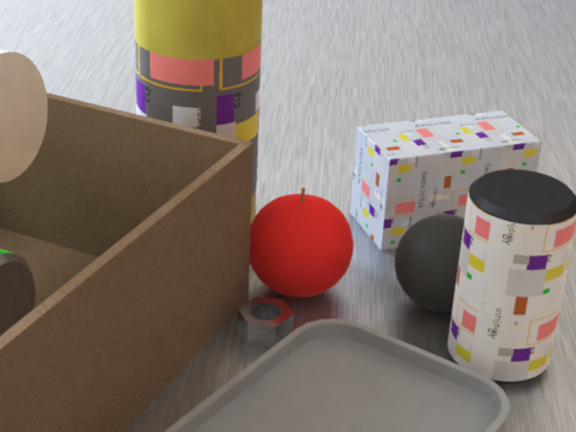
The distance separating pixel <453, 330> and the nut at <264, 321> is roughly 12.1 centimetres.
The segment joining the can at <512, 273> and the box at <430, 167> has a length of 17.6 centimetres.
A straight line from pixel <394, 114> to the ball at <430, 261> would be 35.7 centimetres long.
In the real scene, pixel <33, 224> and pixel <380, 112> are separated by 38.3 centimetres, point to point.
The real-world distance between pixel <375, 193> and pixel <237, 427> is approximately 25.0 centimetres.
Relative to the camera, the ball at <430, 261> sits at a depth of 73.0 centimetres.
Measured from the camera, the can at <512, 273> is 65.7 centimetres away.
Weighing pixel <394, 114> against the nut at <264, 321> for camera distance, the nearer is the nut at <264, 321>.
